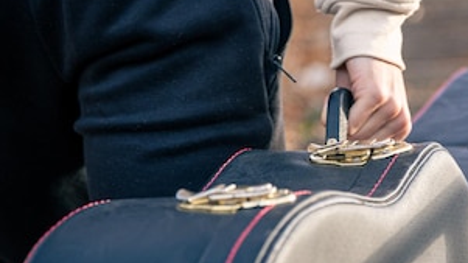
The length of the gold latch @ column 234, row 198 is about 6 centimetres.
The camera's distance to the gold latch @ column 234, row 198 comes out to 111 centimetres.
